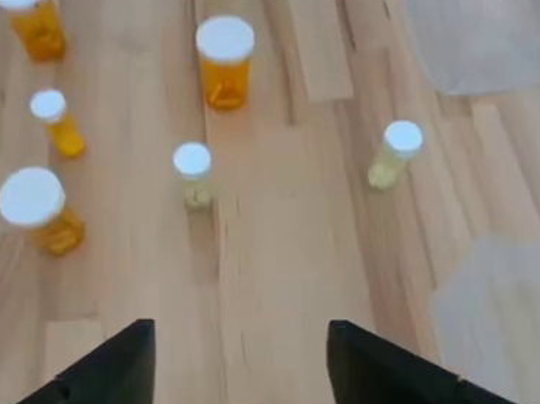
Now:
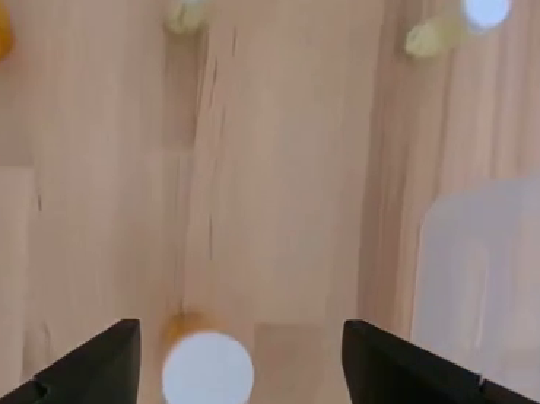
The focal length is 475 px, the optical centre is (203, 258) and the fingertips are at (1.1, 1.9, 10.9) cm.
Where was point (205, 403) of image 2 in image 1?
out of view
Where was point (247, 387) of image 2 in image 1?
out of view
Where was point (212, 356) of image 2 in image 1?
out of view
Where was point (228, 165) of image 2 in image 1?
[248, 293]
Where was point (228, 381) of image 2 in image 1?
out of view
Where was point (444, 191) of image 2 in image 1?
[441, 280]
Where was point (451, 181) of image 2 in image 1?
[444, 269]
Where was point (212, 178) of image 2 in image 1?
[237, 305]
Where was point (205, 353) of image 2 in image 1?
out of view
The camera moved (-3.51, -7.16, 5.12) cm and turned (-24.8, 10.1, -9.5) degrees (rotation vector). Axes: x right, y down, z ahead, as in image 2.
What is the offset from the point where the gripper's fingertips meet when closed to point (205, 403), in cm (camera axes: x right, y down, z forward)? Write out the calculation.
Match in image 1: out of view, so can't triangulate
Depth ≈ 22.8 cm
Right of the camera = (x - centre x) × depth / focal length = (205 - 203) × 22.8 / 475 = 0.1 cm
Down from the camera = (y - centre y) × depth / focal length = (403 - 258) × 22.8 / 475 = 7.0 cm
Offset = (right, down, depth) - fingertips = (0.1, 7.0, 22.8) - (1.1, 1.9, 10.9) = (-1.0, 5.1, 11.9) cm
Between the fingers? no
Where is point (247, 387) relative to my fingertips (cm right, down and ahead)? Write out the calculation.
Match in image 1: out of view, so can't triangulate
Depth ≈ 23.1 cm
Right of the camera = (x - centre x) × depth / focal length = (247 - 203) × 23.1 / 475 = 2.1 cm
Down from the camera = (y - centre y) × depth / focal length = (387 - 258) × 23.1 / 475 = 6.3 cm
Offset = (right, down, depth) - fingertips = (2.1, 6.3, 23.1) - (1.1, 1.9, 10.9) = (1.0, 4.4, 12.2) cm
Between the fingers? no
